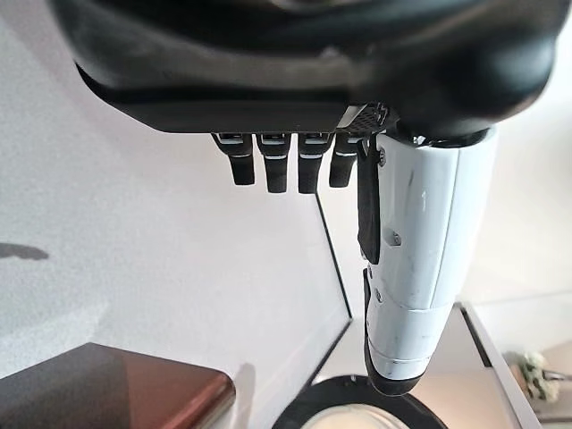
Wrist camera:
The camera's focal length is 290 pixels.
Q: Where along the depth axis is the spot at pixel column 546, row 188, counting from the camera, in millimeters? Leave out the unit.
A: 1073
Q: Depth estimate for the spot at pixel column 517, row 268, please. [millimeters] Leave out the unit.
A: 1164
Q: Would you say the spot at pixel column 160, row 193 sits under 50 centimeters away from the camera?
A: No
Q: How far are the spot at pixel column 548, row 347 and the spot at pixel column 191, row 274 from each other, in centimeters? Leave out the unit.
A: 141
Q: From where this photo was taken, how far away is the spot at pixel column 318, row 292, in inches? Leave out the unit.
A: 55
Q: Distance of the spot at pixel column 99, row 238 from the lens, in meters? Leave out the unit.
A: 0.60
